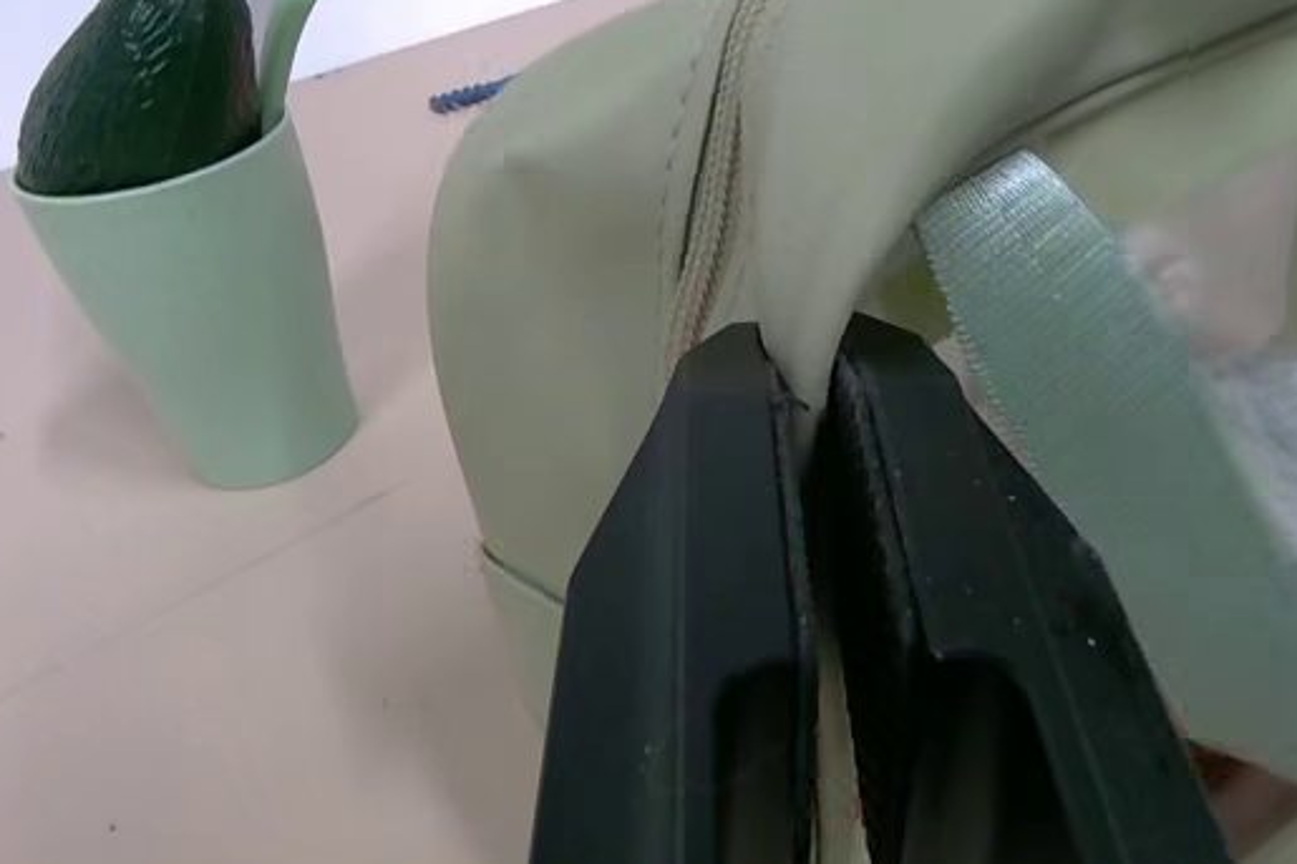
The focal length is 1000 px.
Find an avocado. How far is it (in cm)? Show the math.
Position in the image: (139, 69)
Opposite edges: (39, 79), (252, 63)
Span in pixels = sqrt((252 - 39)^2 + (79 - 63)^2) = 214 px
Actual span ≈ 5.3 cm
Depth = focal length * actual span / span in pixels = 1000 * 5.3 / 214 = 24.8 cm
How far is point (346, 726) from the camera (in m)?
0.228
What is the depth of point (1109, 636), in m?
0.062
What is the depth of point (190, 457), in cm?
30.6
